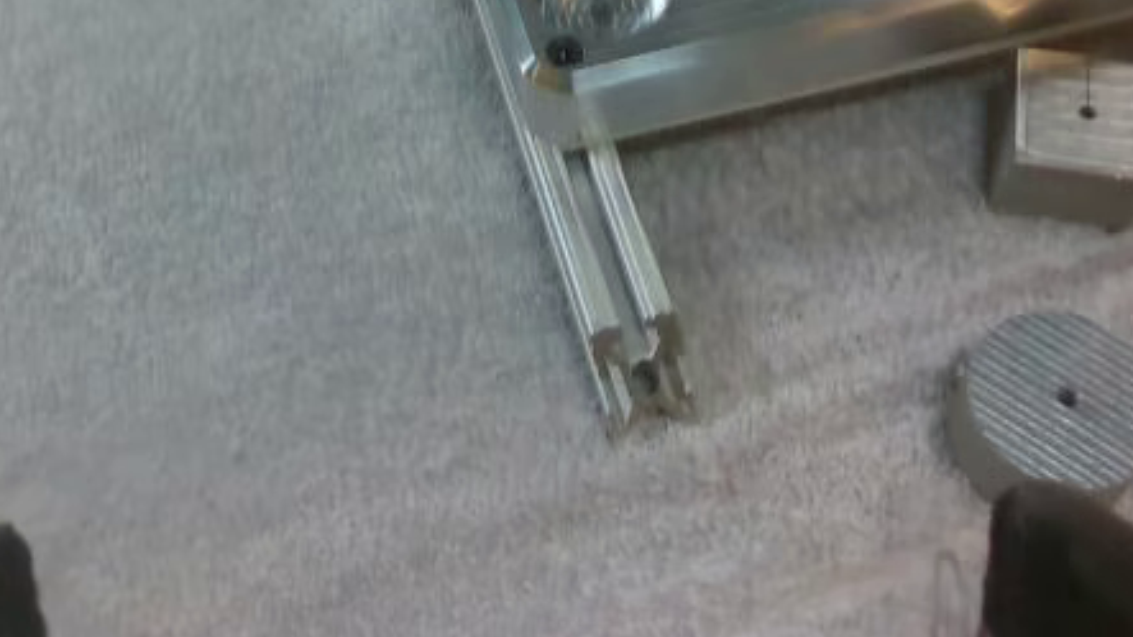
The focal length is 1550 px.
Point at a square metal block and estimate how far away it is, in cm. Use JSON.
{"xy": [1075, 134], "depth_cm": 43.7}
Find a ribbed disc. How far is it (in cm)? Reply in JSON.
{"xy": [1054, 402], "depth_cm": 39.7}
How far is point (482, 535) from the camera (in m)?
0.417
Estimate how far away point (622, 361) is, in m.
0.423
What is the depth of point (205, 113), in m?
0.495
